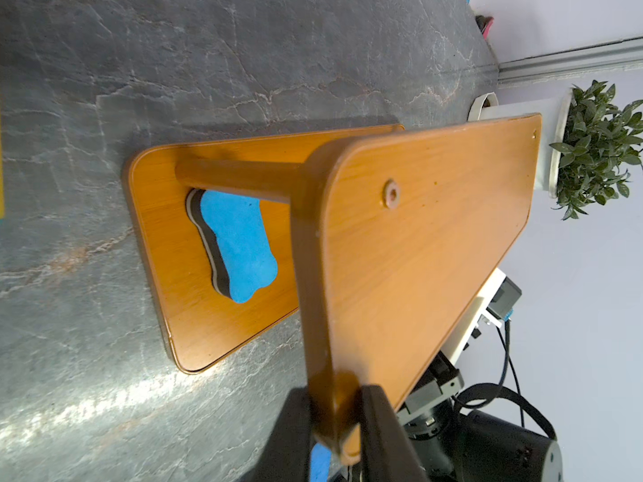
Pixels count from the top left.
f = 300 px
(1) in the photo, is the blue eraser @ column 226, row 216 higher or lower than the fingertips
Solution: Higher
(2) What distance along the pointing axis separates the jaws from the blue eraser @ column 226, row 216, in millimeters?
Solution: 94 mm
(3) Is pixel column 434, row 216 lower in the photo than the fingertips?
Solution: No
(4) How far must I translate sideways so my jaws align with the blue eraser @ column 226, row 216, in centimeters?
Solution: Left 5.8 cm
